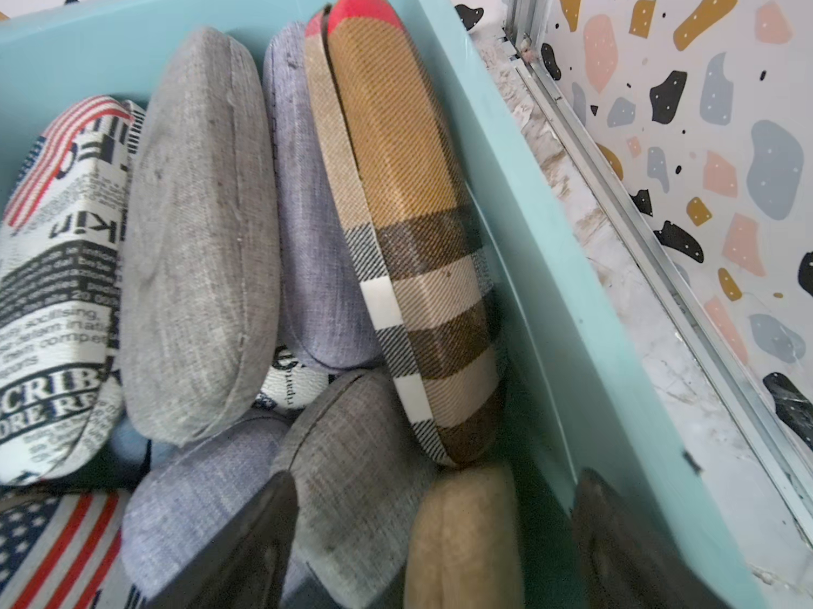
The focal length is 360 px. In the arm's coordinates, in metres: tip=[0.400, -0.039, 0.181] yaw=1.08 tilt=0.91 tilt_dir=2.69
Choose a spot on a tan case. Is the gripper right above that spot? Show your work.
Tan case: at (464, 534)
Going straight down, the gripper lands at: (440, 486)
Gap right in the image ≈ 0.007 m
Gap up in the image ≈ -0.011 m
Image right, in the arm's axes = (cos(yaw), sin(yaw)) = (cos(1.08), sin(1.08)) = (0.471, 0.882)
Image up, in the arm's axes = (-sin(yaw), cos(yaw)) = (-0.882, 0.471)
Move = gap right × image right + gap up × image up = 0.007 × (0.471, 0.882) + (-0.011) × (-0.882, 0.471) = (0.013, 0.001) m
Goal = tip + move = (0.400, -0.039) + (0.013, 0.001) = (0.413, -0.038) m
Distance to move = √(0.013² + 0.001²) = 0.013 m
Lined up (within 0.02 m)? 0.013 < 0.02, so yes
